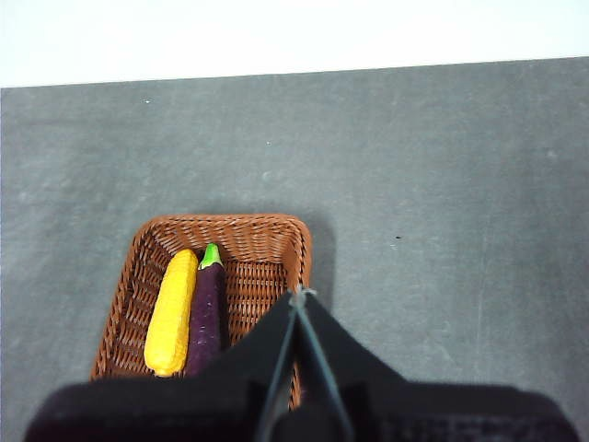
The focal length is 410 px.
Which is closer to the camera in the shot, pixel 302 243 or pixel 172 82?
pixel 302 243

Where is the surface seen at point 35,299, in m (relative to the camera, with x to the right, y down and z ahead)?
(-0.316, 0.095, 0.494)

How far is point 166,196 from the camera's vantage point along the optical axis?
548mm

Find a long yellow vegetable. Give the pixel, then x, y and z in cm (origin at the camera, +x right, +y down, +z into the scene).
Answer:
[172,314], at (-12.8, 9.4, 41.2)

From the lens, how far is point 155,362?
387 mm

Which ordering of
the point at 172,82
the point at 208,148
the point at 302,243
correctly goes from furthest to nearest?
the point at 172,82, the point at 208,148, the point at 302,243

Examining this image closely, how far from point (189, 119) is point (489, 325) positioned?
0.479m

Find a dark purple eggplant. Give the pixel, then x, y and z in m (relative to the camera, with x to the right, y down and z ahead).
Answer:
(207, 314), at (-0.093, 0.094, 0.410)

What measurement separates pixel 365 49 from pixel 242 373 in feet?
1.865

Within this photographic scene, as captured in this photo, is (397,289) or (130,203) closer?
(397,289)

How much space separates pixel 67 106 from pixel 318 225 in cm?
46.2

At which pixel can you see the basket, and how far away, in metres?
(148,267), 0.443 metres

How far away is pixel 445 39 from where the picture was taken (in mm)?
546

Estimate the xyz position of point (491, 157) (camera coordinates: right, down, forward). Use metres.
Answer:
(0.238, -0.077, 0.522)

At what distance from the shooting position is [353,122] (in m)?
0.578

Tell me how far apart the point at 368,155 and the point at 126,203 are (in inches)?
12.83

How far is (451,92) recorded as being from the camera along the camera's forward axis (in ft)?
1.916

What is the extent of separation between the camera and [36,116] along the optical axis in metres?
0.656

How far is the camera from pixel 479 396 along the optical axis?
0.056m

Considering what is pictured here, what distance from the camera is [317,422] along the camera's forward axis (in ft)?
0.250
